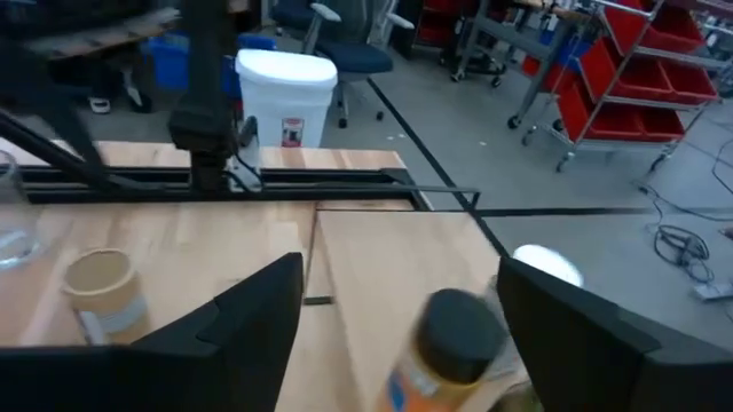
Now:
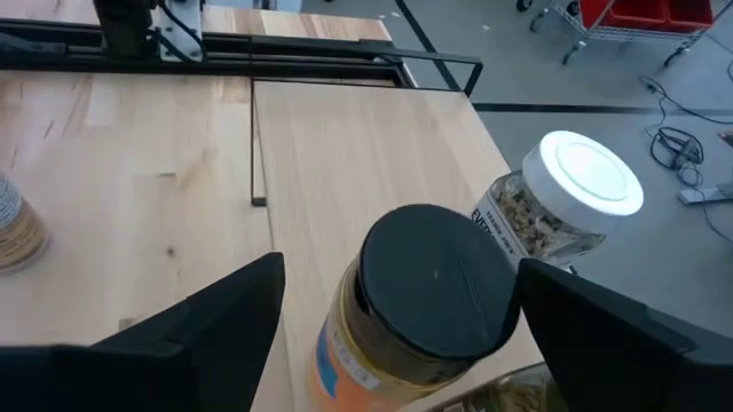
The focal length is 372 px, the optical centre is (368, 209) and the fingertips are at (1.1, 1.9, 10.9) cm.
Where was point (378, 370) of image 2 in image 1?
[437, 376]
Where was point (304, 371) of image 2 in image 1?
[376, 405]
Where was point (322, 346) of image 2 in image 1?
[393, 379]
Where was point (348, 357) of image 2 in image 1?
[415, 376]
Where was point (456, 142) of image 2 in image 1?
[465, 250]
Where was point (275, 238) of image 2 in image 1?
[346, 325]
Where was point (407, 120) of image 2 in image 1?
[427, 235]
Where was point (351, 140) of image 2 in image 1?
[389, 251]
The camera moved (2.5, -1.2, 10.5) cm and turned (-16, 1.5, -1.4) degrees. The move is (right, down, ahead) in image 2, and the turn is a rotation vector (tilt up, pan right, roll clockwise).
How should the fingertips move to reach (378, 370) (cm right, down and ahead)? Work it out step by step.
Same point in image 1: (437, 376)
Lens distortion: small
With the camera's turn undone = (437, 376) rotated by (16, -1.5, 1.4) degrees = (419, 263)
Shift in y = 263 − 370 = -107 px
Pixels from centre = 263 − 209 = 54 px
Depth = (focal length × move down − pixels from centre × move ahead) / shift = (372 × (-1.2) − 54 × 10.5) / (-107) = (-446.4 − 567) / (-107) = -1013.4 / (-107) = 9.5 cm
Right of the camera = (x − centre x) × depth / focal length = (378 − 368) × 9.5 / 372 = 0.3 cm
Down from the camera = (y − centre y) × depth / focal length = (370 − 209) × 9.5 / 372 = 4.1 cm
Offset = (right, down, depth) − fingertips = (0.3, 4.1, 9.5) − (1.1, 1.9, 10.9) = (-0.8, 2.2, -1.4) cm
Between the fingers? maybe
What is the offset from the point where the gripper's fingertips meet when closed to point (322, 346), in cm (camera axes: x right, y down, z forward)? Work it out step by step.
Same point in image 1: (393, 379)
Lens distortion: small
With the camera's turn undone = (393, 379) rotated by (16, -1.5, 1.4) degrees = (379, 265)
Shift in y = 265 − 346 = -81 px
Pixels from centre = 265 − 209 = 56 px
Depth = (focal length × move down − pixels from centre × move ahead) / shift = (372 × (-1.2) − 56 × 10.5) / (-81) = (-446.4 − 588) / (-81) = -1034.4 / (-81) = 12.8 cm
Right of the camera = (x − centre x) × depth / focal length = (322 − 368) × 12.8 / 372 = -1.6 cm
Down from the camera = (y − centre y) × depth / focal length = (346 − 209) × 12.8 / 372 = 4.7 cm
Offset = (right, down, depth) − fingertips = (-1.6, 4.7, 12.8) − (1.1, 1.9, 10.9) = (-2.7, 2.8, 1.9) cm
Between the fingers? no
